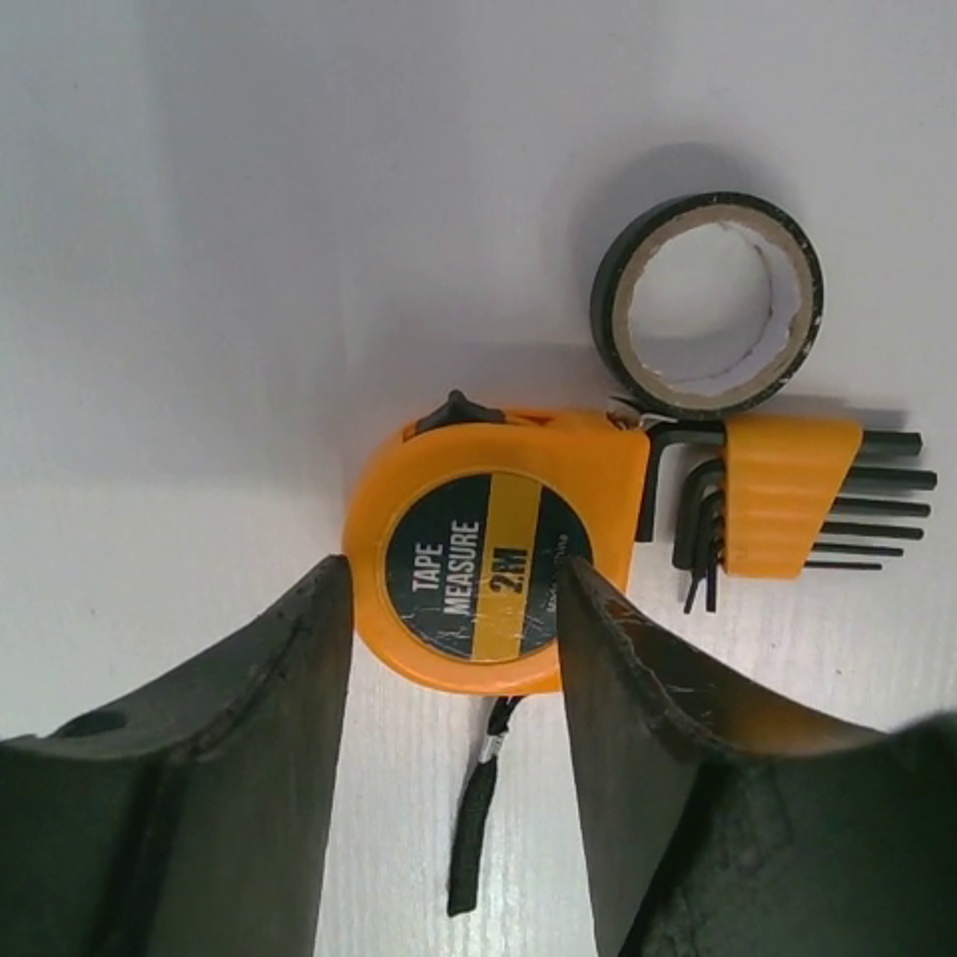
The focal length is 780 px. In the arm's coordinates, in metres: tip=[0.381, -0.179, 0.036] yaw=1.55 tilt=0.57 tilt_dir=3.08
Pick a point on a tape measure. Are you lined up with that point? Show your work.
Tape measure: at (479, 497)
Spot straight below the gripper: (452, 576)
Gap right in the image ≈ 0.006 m
Gap up in the image ≈ 0.016 m
Image right, in the arm's axes = (cos(yaw), sin(yaw)) = (cos(1.55), sin(1.55)) = (0.021, 1.000)
Image up, in the arm's axes = (-sin(yaw), cos(yaw)) = (-1.000, 0.021)
Move = gap right · image right + gap up · image up = 0.006 · (0.021, 1.000) + 0.016 · (-1.000, 0.021) = (-0.016, 0.006) m
Goal = tip + move = (0.381, -0.179) + (-0.016, 0.006) = (0.365, -0.173) m
Length of the move = √((-0.016)² + 0.006²) = 0.017 m
Lined up (within 0.02 m)? 0.017 < 0.02, so yes
